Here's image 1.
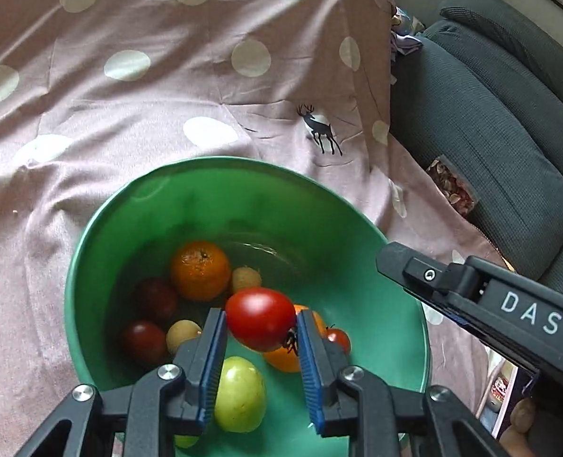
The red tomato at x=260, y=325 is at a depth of 11.1 cm.
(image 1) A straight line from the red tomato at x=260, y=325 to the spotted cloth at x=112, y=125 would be 28.3 cm long.
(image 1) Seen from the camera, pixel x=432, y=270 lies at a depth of 11.0 cm.
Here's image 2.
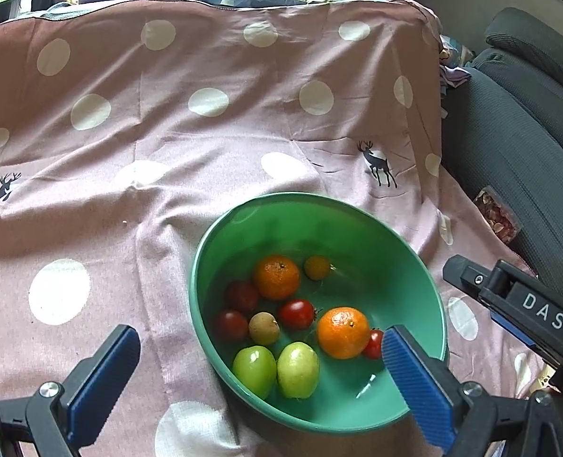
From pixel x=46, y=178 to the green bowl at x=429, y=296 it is 42.6 cm.
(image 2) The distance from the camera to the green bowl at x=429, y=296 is 22.7 cm.
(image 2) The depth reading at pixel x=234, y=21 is 46.6 cm.
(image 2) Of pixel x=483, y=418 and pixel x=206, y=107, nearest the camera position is pixel x=483, y=418.
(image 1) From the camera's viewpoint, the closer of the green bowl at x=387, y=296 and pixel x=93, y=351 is pixel x=93, y=351.
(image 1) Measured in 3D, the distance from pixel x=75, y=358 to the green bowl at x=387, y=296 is 19.1 cm.
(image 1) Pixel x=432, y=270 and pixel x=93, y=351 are 14.9 cm apart.
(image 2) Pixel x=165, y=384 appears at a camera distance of 17.1 cm.
